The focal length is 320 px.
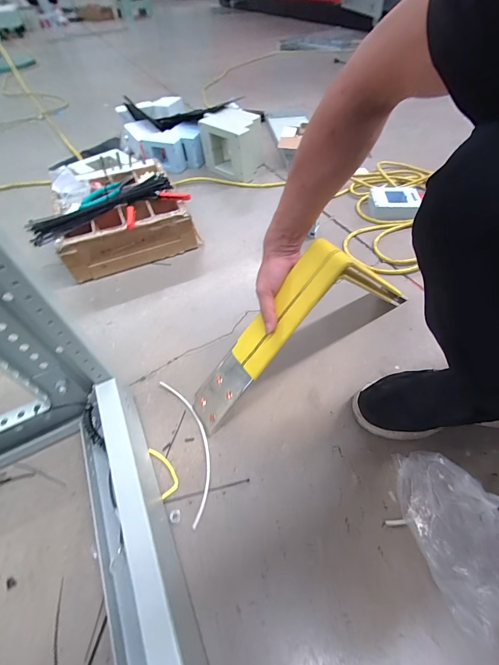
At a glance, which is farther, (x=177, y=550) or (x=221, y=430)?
(x=221, y=430)

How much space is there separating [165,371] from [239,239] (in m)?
0.408

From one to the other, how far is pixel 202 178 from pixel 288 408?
0.832 meters

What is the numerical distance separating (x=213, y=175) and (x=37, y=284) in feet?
2.018

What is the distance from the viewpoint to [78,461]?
0.504 meters

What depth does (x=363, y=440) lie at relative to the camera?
0.481m

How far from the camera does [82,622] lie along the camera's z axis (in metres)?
0.400

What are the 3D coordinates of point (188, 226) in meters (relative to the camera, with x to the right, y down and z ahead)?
(-0.143, -0.257, 0.746)

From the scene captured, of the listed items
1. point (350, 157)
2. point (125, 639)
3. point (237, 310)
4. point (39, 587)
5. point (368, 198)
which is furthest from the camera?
point (368, 198)

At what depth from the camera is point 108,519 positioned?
1.462ft

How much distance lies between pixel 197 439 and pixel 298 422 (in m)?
0.157

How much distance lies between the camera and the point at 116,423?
45.0 centimetres

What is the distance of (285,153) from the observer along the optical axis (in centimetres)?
102.7

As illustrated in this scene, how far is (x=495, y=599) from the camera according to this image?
1.013 feet

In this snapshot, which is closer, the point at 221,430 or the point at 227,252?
the point at 221,430

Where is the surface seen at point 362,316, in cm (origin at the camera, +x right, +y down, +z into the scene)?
(23.1, -3.6, 62.2)

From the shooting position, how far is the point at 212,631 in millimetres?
379

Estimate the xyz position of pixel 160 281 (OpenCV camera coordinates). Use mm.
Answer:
(-201, -121, 734)

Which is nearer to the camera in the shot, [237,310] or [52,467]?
[52,467]

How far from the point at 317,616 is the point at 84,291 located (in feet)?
2.288

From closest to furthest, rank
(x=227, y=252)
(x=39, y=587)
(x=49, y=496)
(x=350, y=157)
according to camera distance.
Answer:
(x=350, y=157)
(x=39, y=587)
(x=49, y=496)
(x=227, y=252)

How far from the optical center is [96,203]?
0.726m

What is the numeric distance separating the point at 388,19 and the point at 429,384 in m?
0.438
